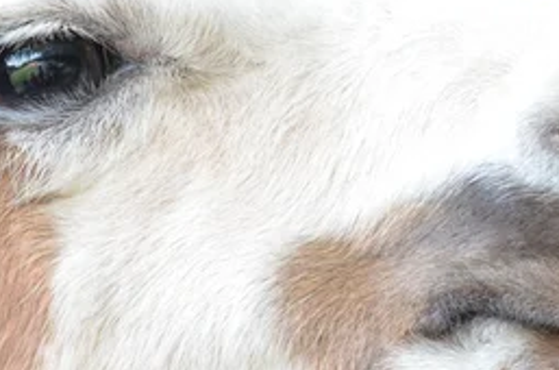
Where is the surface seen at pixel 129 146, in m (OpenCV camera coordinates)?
(-0.16, -0.04, 1.79)

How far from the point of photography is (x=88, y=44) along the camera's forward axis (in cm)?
182

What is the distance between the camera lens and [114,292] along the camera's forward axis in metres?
1.74

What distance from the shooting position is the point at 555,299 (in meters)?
1.55

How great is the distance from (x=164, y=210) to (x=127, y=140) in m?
0.09

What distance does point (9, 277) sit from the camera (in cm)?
177

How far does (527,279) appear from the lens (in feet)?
5.12

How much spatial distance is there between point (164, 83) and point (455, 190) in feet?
1.21

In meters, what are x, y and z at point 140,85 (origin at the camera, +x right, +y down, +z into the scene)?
(-0.15, -0.10, 1.82)

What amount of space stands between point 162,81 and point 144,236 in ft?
0.58

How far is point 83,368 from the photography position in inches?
68.6

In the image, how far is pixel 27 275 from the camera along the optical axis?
1.77 metres

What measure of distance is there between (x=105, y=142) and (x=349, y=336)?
34cm

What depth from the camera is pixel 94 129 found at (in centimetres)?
179

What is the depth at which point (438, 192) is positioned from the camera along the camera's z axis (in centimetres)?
163

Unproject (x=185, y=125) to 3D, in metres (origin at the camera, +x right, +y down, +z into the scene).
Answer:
(-0.10, -0.06, 1.80)

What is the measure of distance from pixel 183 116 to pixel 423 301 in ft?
1.18

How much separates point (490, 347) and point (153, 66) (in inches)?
19.6
